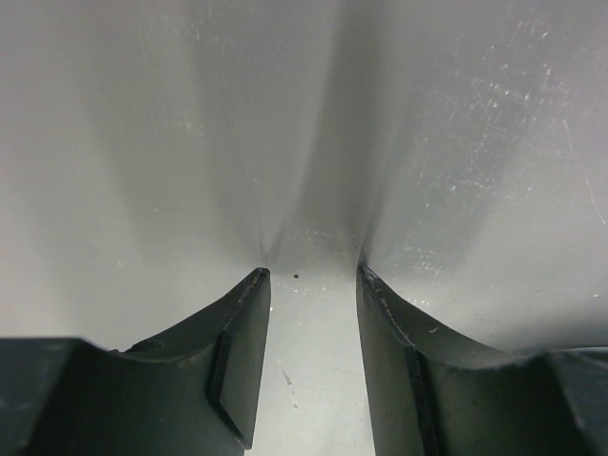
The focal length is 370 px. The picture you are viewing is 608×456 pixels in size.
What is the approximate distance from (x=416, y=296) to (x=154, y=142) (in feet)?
0.380

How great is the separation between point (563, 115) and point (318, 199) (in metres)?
0.076

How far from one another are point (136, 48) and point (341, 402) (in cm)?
20.4

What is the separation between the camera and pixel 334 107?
0.108 m

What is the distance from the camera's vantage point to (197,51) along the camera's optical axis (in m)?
0.103

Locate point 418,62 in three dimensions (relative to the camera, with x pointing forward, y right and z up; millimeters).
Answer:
(97, 30, 44)

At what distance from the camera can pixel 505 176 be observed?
11.4 centimetres

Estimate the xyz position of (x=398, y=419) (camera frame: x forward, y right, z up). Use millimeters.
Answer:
(76, 19, -39)

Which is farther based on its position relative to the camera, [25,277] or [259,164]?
[25,277]

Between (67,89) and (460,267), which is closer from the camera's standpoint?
(67,89)

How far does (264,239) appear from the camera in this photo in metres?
0.145

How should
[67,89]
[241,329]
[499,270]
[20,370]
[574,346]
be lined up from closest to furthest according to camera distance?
[20,370] < [241,329] < [67,89] < [499,270] < [574,346]

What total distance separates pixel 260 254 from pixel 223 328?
66mm

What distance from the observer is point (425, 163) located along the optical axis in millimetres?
115

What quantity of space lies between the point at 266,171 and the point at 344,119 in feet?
0.103

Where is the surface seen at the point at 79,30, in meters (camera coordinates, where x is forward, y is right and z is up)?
(0.103, -0.062, 0.055)

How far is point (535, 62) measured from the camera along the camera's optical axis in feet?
0.305

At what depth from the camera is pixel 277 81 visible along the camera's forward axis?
0.346ft

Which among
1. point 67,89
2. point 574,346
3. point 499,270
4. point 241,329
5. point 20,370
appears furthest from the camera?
point 574,346

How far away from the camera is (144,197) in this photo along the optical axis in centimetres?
14.0

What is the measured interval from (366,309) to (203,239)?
70mm

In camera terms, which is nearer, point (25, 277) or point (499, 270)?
point (499, 270)

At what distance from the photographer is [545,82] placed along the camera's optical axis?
9.6 centimetres
